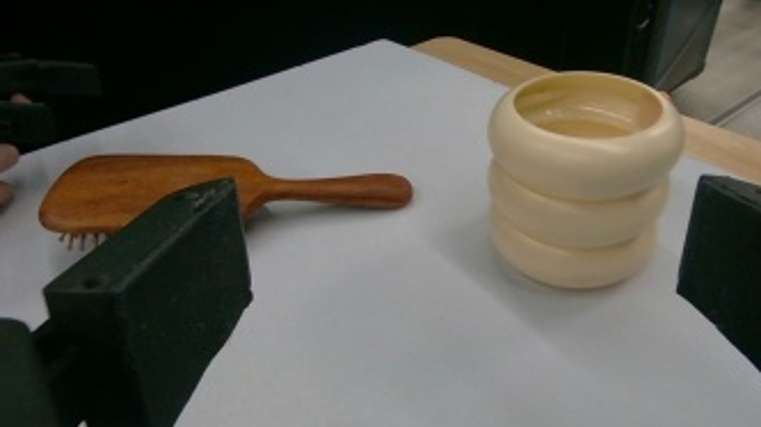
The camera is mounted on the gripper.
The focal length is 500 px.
- Passing an item from the spot of the cup at (602, 170) to the spot of the brush handle at (366, 190), which image direction does it move: right or left?
= left
- If the brush handle at (366, 190) and the cup at (602, 170) were slid sideways until both sat on one line of sight from the camera, which would be hidden behind the other, the cup at (602, 170) or the brush handle at (366, 190)?
= the brush handle
- From the camera's view, to catch the brush handle at (366, 190) before it topples sideways into the cup at (602, 170), put the support on its left or right side?
= right
- If the brush handle at (366, 190) and the cup at (602, 170) were towed in a line straight toward the camera, would the cup at (602, 170) be in front?
= yes
